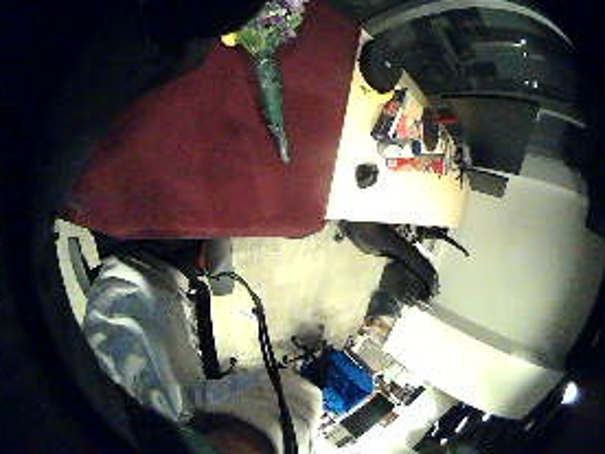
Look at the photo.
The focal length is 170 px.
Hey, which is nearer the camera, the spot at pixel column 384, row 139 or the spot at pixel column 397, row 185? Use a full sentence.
Between the spot at pixel column 384, row 139 and the spot at pixel column 397, row 185, the one closer to the camera is the spot at pixel column 384, row 139.
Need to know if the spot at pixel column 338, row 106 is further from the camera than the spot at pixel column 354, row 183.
no
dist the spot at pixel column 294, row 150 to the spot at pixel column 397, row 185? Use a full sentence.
A straight line from the spot at pixel column 294, row 150 to the spot at pixel column 397, row 185 would be 17.7 inches long.
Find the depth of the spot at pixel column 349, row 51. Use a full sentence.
Relative to the camera, the spot at pixel column 349, row 51 sits at a depth of 13.3 inches.
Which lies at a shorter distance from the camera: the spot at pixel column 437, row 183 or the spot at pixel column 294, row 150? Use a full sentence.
Comparing the spot at pixel column 437, row 183 and the spot at pixel column 294, row 150, the smaller distance from the camera belongs to the spot at pixel column 294, row 150.
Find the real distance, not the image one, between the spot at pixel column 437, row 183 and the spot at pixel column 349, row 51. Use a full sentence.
The spot at pixel column 437, row 183 and the spot at pixel column 349, row 51 sit about 31.7 inches from each other.
